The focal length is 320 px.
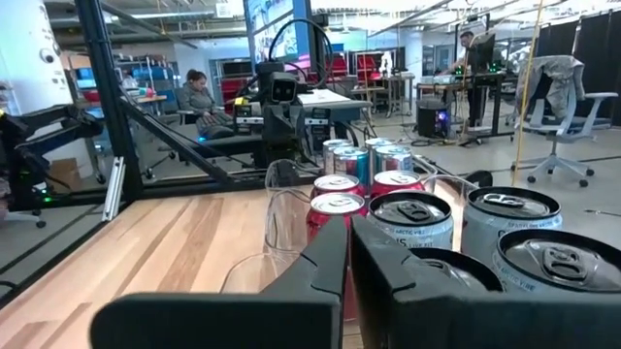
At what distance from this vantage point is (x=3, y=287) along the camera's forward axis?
427 millimetres

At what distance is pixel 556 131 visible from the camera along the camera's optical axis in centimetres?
296.9

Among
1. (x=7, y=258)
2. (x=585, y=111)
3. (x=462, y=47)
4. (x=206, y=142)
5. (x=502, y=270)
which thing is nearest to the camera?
(x=502, y=270)

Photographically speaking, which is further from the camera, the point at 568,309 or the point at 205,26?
the point at 205,26

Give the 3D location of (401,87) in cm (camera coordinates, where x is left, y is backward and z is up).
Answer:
(-151.1, -554.6, 155.7)

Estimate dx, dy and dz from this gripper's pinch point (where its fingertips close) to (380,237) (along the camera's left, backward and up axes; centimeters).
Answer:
(-0.7, 2.3, 0.2)

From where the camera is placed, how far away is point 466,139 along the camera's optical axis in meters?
4.972

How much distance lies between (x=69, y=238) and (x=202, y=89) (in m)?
3.903

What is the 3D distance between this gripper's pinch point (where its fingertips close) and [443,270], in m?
0.077

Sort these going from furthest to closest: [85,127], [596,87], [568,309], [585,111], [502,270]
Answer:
[596,87] → [585,111] → [85,127] → [502,270] → [568,309]

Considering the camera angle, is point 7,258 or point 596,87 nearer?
point 7,258

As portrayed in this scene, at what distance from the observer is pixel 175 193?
752mm

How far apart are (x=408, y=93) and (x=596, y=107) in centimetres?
312.5

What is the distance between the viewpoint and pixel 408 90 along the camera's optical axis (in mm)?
5607

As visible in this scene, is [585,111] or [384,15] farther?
[384,15]

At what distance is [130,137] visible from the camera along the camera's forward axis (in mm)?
698

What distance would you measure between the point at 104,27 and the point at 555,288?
816 millimetres

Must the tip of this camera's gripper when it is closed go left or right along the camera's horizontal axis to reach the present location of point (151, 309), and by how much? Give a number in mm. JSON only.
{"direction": "left", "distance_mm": 29}

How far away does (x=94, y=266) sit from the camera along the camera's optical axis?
1.550 feet

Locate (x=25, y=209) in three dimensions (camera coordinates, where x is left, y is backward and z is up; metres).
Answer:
(0.675, -0.729, -0.078)

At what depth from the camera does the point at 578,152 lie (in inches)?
154.59

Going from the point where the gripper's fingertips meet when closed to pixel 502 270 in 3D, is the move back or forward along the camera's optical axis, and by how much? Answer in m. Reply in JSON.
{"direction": "forward", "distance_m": 0.051}

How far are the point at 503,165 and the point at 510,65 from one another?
6.510 ft

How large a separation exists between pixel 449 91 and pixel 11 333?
224.63 inches

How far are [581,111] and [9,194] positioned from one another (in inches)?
154.65

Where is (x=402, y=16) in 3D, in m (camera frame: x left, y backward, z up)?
(-1.439, -5.201, 2.638)

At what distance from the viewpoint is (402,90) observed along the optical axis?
5.531 metres
